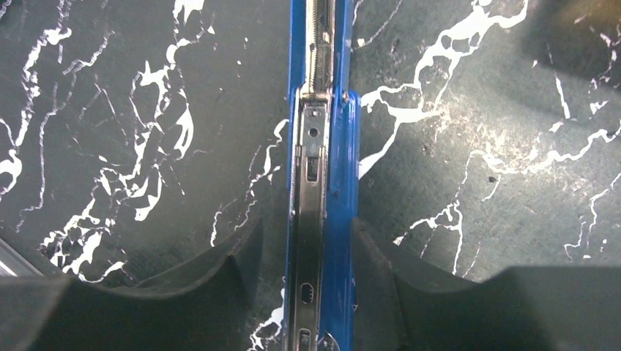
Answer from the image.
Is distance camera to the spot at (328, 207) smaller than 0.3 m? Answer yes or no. yes
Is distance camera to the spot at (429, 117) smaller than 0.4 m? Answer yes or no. yes
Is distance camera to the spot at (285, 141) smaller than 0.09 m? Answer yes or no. no
